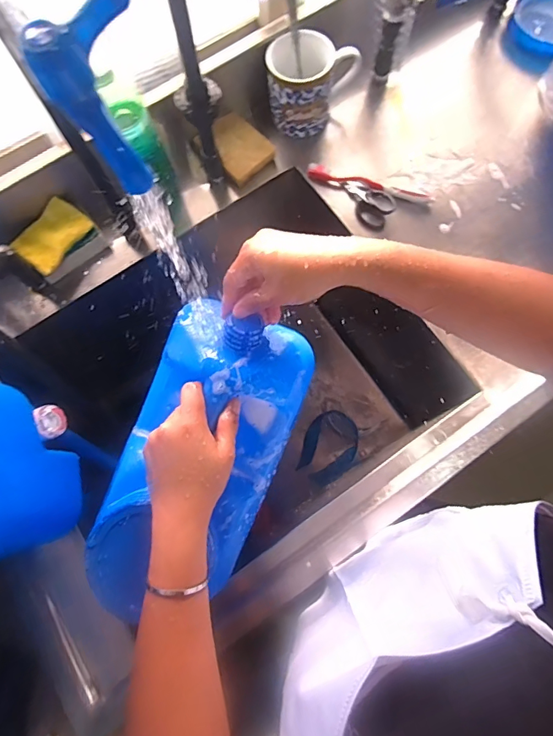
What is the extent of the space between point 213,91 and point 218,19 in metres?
0.286

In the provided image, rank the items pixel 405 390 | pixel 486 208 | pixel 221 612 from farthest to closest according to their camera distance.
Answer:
pixel 405 390, pixel 486 208, pixel 221 612

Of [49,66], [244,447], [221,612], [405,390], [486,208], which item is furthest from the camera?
[405,390]

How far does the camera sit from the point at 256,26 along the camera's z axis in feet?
2.301

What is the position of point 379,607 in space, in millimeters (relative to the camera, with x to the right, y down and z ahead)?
(76, 178, 319)

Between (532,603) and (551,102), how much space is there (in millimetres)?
744

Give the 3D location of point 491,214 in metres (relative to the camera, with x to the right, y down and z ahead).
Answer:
(0.318, -0.227, 0.635)

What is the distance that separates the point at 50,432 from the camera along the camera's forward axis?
1.658 ft

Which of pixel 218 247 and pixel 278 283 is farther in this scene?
pixel 218 247

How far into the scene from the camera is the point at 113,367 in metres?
0.597

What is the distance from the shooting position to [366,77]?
0.720m

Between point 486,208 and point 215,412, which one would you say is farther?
point 486,208

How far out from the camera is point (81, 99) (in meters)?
0.230

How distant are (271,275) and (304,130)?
401 mm

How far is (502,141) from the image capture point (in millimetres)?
671

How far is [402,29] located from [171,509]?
734mm

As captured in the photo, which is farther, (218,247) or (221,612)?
(218,247)

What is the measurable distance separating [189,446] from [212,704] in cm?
20.8

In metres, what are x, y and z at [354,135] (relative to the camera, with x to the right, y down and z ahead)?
(0.140, -0.419, 0.770)

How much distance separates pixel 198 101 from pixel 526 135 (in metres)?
0.498

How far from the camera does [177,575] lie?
0.359 meters

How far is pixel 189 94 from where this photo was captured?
50.3 centimetres

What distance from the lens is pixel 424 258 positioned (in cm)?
35.1
